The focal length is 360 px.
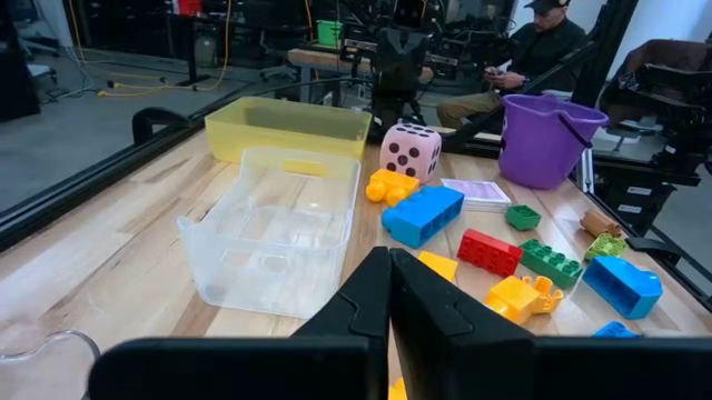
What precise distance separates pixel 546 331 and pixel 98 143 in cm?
321.6

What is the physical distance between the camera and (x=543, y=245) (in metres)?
0.428

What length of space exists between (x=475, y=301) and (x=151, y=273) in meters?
0.352

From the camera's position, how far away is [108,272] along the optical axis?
0.334m

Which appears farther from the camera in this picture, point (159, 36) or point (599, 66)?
point (159, 36)

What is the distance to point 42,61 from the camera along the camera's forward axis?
4074 mm

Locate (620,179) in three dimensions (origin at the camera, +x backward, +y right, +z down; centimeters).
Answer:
(-73.1, 53.7, -5.0)

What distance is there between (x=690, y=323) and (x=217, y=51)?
518.4 cm

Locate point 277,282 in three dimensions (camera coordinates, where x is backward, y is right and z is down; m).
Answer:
(-0.296, -0.066, 0.065)

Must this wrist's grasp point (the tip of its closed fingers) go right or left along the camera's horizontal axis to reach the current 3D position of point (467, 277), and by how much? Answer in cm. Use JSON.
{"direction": "right", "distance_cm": 10.9}

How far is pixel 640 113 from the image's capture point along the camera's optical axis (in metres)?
0.839

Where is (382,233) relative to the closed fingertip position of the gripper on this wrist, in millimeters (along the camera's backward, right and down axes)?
(-338, 19, 19)

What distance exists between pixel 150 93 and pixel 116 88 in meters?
0.418

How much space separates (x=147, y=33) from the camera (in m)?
4.651

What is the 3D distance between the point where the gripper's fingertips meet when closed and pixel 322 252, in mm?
168

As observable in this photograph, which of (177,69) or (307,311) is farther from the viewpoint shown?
(177,69)

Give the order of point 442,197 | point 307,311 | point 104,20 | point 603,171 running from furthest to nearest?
point 104,20
point 603,171
point 442,197
point 307,311

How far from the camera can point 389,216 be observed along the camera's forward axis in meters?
0.442

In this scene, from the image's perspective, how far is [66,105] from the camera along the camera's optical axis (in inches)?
132.51

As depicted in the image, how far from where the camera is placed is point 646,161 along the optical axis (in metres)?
0.749

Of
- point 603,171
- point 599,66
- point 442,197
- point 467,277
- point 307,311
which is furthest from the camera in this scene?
point 603,171

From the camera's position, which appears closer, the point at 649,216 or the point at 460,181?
the point at 460,181

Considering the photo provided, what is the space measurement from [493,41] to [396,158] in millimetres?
1883

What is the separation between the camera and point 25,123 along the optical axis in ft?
9.369

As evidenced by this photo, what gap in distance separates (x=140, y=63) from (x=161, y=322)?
221.78 inches

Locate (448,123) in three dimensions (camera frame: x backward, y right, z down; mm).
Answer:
(-2721, 685, -603)

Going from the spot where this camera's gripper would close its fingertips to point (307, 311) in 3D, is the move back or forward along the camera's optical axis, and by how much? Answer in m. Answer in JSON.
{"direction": "forward", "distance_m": 0.200}
